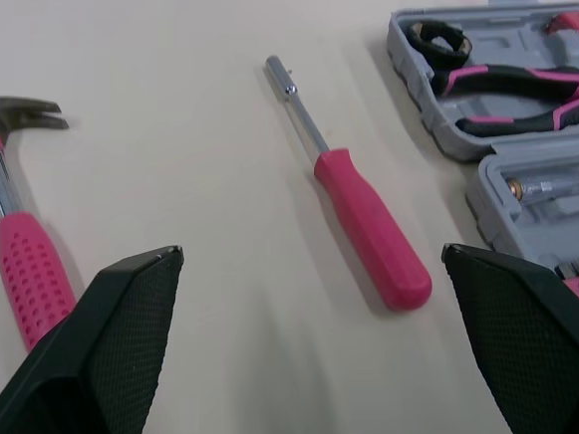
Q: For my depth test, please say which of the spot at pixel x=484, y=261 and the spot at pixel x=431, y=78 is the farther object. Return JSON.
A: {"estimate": "spot at pixel x=431, y=78"}
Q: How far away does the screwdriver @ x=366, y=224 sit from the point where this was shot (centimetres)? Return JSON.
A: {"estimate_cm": 18.4}
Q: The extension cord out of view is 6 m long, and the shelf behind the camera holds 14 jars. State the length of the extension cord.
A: 6 m
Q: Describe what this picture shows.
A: Pink-handled tools lie on a pale surface beside a grey tool case, with two dark gripper fingers reaching in from the bottom of the view.
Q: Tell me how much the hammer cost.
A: I can't tell the hammer's price from a photo.
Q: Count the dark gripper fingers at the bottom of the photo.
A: There are two gripper fingers.
